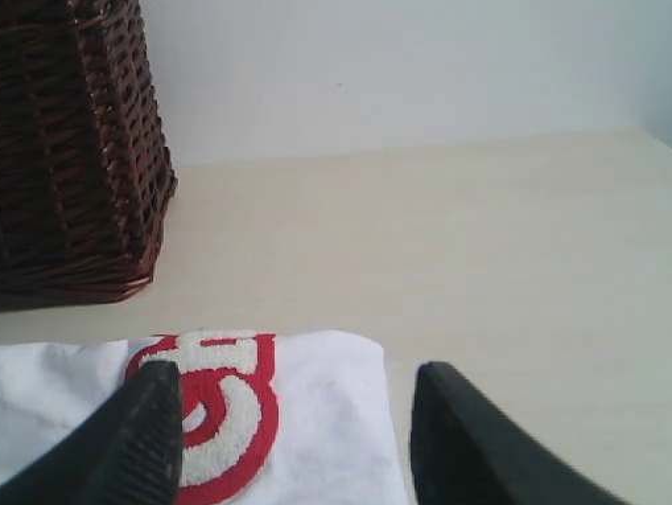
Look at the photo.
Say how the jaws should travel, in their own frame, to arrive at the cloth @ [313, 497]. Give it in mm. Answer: 10 mm right, 147 mm down, 134 mm forward.
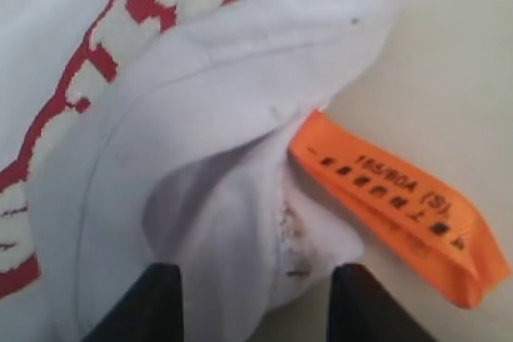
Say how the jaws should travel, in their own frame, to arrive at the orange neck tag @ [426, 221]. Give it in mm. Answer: 34 mm right, 15 mm up, 5 mm forward.
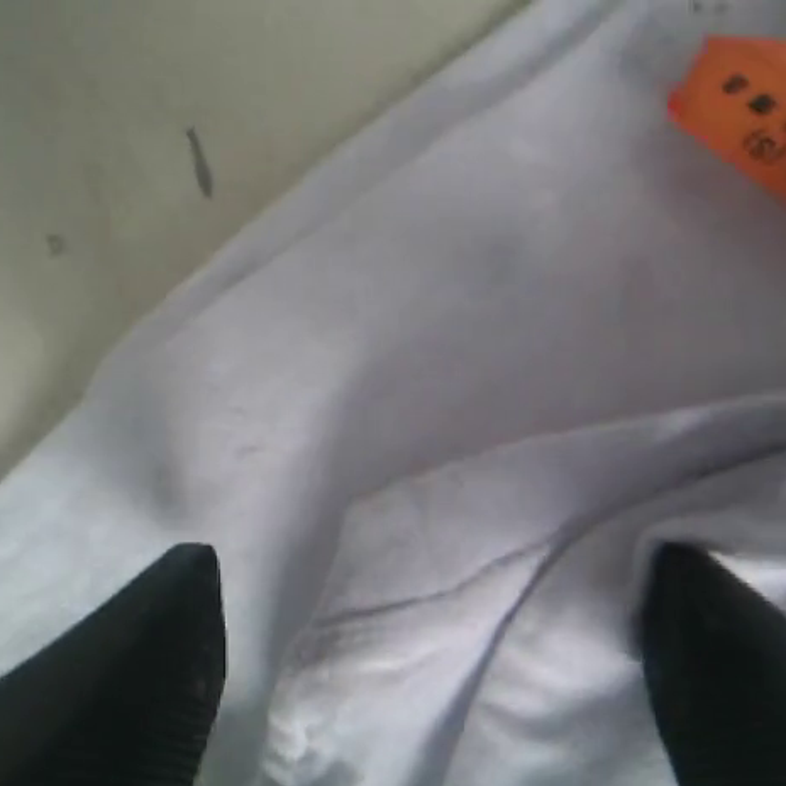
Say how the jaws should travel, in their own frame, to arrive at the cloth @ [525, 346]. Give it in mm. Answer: 15 mm right, 30 mm up, 23 mm forward.
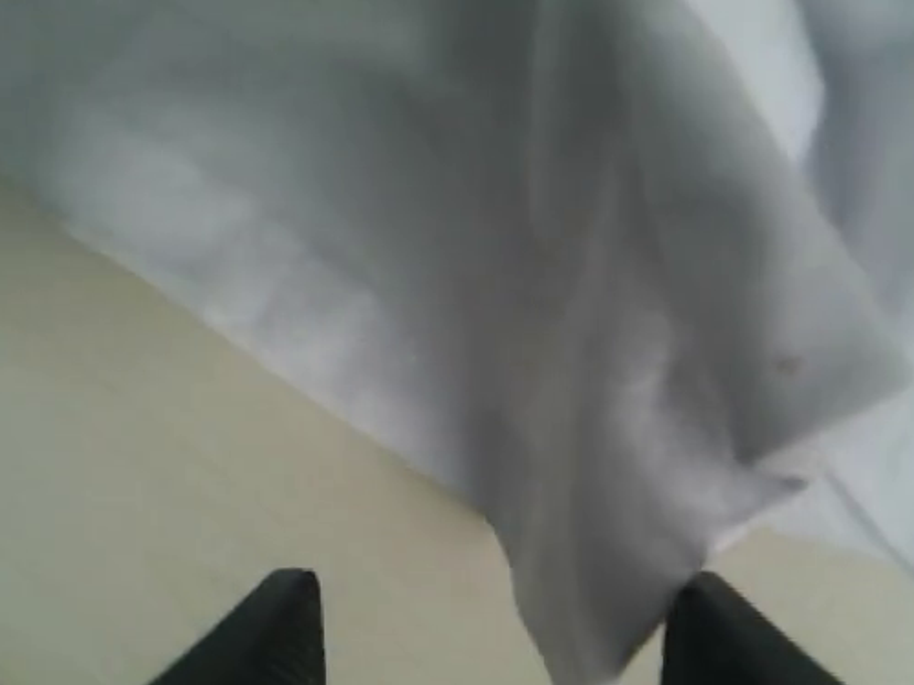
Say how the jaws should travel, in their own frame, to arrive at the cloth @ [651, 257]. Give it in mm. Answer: 26 mm right, 42 mm up, 36 mm forward.
